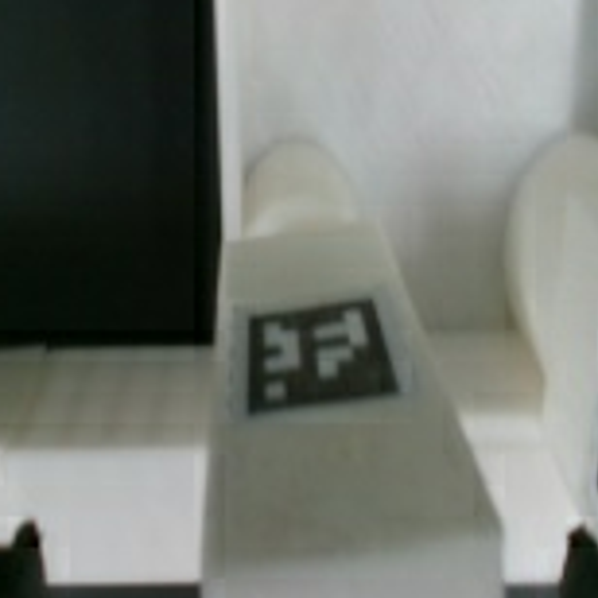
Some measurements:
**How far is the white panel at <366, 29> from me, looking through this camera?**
14.4 centimeters

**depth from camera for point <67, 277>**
15.3 centimeters

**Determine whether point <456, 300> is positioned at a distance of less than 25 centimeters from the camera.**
Yes

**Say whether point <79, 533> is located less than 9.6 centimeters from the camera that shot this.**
No

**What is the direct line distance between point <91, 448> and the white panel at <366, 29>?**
8.5 centimeters

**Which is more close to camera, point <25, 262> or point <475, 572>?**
Point <475, 572>

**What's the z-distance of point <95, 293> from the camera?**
15.5 centimeters

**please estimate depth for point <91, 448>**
14.1 centimeters

